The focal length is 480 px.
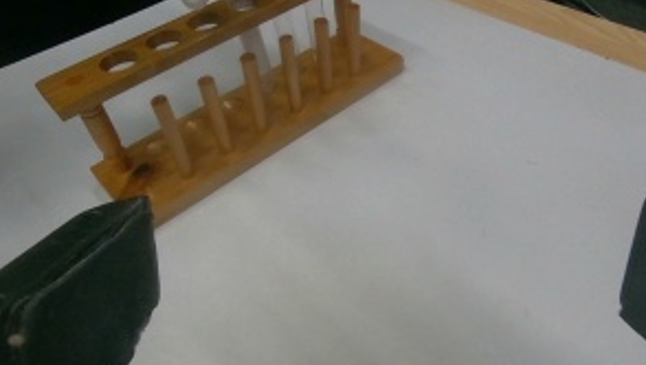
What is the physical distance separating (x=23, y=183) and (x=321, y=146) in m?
0.213

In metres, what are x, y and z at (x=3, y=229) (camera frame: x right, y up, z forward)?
(-0.207, -0.031, 0.315)

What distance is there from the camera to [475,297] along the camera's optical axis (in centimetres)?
25.1

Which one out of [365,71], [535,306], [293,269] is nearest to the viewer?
[535,306]

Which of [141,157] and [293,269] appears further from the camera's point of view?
[141,157]

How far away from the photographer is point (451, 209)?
0.293 meters

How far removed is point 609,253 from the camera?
26.1 centimetres

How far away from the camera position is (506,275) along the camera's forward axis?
25.8 centimetres

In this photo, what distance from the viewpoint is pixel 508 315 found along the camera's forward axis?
0.795 feet

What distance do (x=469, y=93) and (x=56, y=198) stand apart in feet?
1.014

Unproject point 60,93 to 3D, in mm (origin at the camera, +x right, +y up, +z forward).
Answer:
(-142, 48, 263)

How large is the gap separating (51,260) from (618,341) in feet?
0.827

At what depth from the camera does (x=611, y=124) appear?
13.03 inches

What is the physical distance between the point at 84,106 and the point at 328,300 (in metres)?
0.169

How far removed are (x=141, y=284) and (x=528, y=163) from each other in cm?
28.7

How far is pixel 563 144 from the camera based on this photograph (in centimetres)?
32.2

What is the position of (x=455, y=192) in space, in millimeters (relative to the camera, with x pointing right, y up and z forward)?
(85, -6, 302)

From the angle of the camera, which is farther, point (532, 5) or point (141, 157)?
point (532, 5)

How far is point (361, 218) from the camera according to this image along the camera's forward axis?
0.295 meters

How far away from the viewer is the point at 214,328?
9.96 inches

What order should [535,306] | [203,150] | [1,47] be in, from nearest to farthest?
[535,306]
[203,150]
[1,47]

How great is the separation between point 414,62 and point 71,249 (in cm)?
37.0
